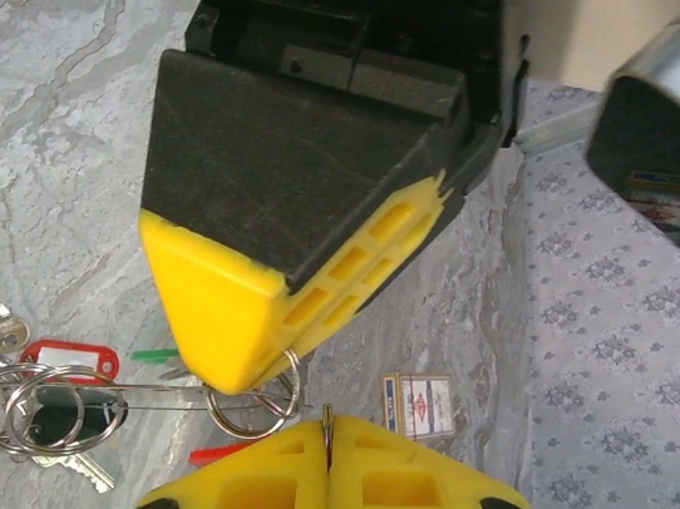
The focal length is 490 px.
**Estimate the camera's range to the point at x=192, y=147. Report lengths in inches.**
Estimated at 3.6 inches.

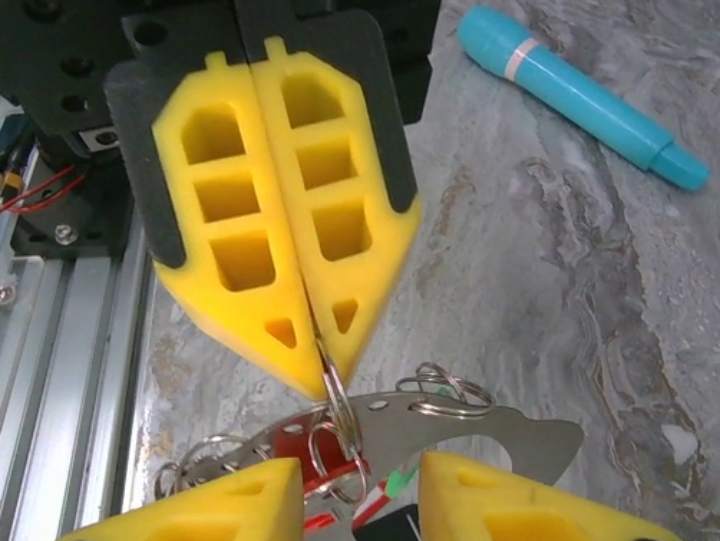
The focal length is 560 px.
**Estimate the camera's range to the point at x=231, y=204. Report lengths in inches.**
Estimated at 4.1 inches.

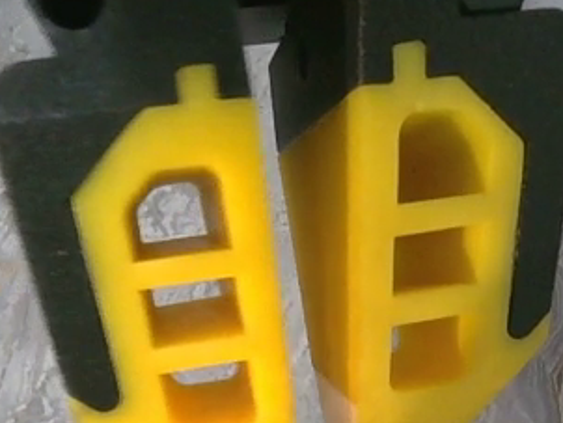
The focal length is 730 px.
**Estimate the camera's range to the point at x=414, y=246. Report lengths in inches.**
Estimated at 3.5 inches.

